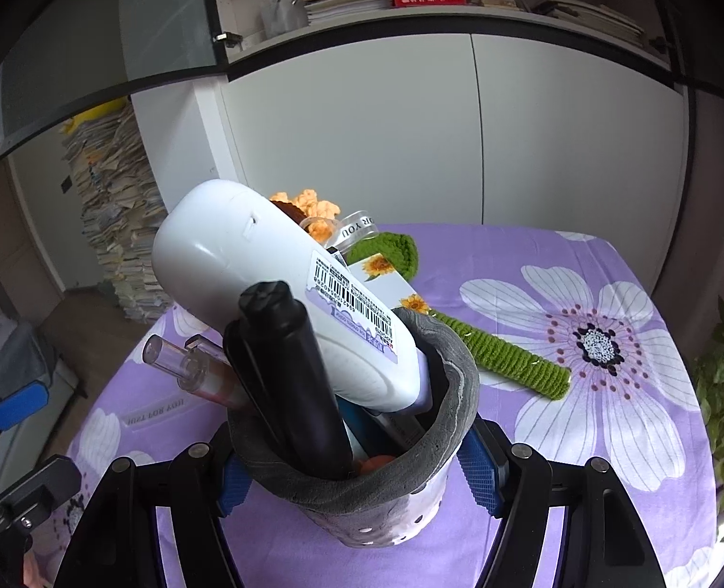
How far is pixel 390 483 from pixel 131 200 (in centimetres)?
114.6

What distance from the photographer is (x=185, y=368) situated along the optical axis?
6.7 cm

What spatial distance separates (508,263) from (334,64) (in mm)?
471

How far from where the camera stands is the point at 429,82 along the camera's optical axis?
1.370 ft

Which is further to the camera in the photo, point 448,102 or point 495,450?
point 448,102

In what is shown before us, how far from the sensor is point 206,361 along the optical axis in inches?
2.76

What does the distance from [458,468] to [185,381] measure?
148 millimetres

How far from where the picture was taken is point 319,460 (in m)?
0.06

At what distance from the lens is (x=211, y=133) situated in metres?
0.51

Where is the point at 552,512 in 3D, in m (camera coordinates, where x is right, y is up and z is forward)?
(0.106, -0.118, 0.101)

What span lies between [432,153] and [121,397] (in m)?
0.61

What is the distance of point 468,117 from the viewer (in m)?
0.44

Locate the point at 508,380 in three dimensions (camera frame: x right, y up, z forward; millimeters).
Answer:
(103, -59, 181)

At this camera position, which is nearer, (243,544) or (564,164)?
(243,544)

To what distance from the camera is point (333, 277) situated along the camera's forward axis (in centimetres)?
7.3

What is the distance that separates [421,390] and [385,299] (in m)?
0.14

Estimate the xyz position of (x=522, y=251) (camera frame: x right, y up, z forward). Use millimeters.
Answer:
(187, 52, 305)

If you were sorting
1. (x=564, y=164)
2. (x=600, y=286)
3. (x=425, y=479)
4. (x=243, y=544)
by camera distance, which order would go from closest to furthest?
(x=425, y=479) → (x=243, y=544) → (x=600, y=286) → (x=564, y=164)

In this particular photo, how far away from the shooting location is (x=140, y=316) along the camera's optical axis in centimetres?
123.9

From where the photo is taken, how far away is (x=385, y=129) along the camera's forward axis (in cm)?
49.6

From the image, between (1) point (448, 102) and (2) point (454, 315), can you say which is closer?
(2) point (454, 315)

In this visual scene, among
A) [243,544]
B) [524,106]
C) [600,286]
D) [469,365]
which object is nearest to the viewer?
[469,365]

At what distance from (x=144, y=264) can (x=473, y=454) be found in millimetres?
1306
